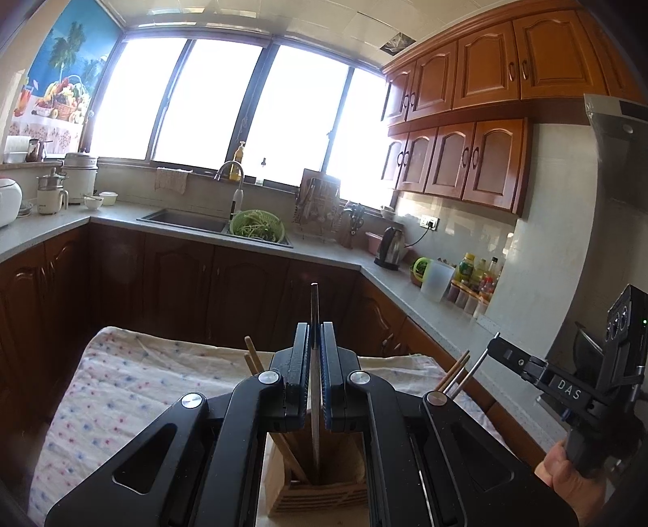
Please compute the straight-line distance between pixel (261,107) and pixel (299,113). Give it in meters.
~0.283 m

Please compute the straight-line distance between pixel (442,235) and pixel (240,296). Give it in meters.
~1.229 m

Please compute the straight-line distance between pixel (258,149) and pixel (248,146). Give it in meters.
~0.076 m

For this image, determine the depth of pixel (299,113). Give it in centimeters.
~160.6 cm

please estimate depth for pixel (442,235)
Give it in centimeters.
~140.7 cm

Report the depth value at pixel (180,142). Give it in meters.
~1.479 m

